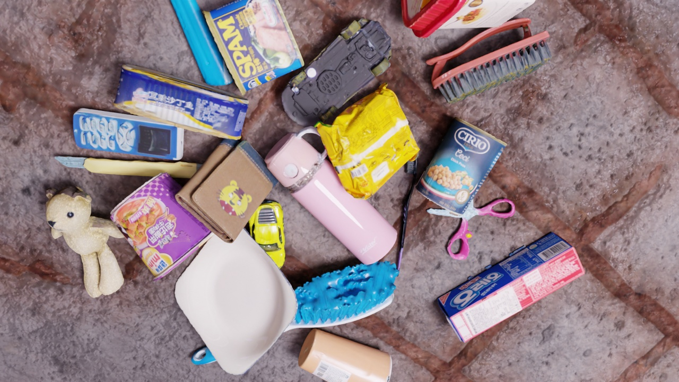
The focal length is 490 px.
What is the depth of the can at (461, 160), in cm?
64.4
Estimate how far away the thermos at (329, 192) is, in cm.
63.5
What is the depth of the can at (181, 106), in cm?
57.3
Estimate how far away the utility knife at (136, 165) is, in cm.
61.3
